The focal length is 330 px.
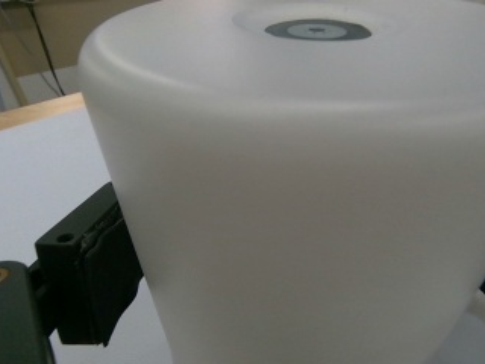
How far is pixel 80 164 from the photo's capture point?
0.930 ft

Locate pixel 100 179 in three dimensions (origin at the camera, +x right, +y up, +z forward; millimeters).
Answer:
(-111, 2, 267)

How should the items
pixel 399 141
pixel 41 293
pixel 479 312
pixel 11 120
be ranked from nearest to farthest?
pixel 399 141 < pixel 41 293 < pixel 479 312 < pixel 11 120

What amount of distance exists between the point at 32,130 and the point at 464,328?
0.379 m

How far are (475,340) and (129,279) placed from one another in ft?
0.552

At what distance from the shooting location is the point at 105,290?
3.05 inches

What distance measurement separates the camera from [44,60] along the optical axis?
1380 millimetres

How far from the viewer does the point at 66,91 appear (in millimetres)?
1494

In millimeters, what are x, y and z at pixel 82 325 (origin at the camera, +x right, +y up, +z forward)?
(-36, -32, 76)

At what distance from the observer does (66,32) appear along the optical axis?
1367 mm

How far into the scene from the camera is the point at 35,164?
0.937 feet

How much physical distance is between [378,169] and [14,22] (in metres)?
1.613

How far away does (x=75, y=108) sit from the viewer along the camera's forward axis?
1.272 ft

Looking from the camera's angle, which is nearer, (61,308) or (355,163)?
(355,163)

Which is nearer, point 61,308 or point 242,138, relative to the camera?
point 242,138

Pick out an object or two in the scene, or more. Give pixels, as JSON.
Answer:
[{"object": "small dark ring", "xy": [317, 29]}]

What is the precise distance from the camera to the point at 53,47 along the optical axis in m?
1.370
